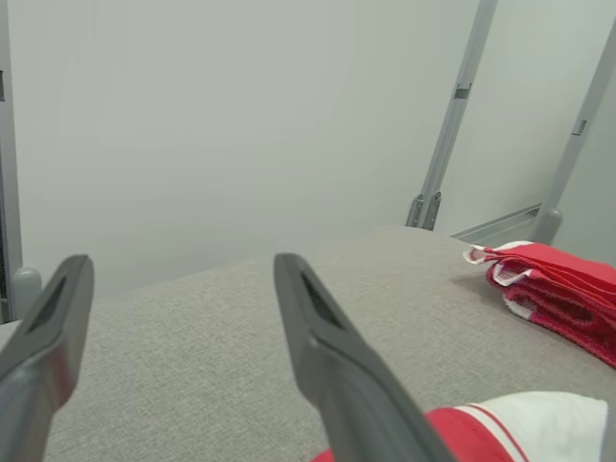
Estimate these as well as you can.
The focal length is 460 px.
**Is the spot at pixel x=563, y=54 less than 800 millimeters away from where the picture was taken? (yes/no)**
no

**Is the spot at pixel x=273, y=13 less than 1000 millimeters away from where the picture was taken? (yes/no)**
yes

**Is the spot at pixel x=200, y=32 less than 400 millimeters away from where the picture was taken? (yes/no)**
no

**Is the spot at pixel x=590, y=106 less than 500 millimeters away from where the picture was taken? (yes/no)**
no

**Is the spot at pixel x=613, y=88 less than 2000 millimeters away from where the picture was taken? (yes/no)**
yes

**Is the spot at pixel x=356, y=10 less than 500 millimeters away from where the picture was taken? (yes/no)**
no

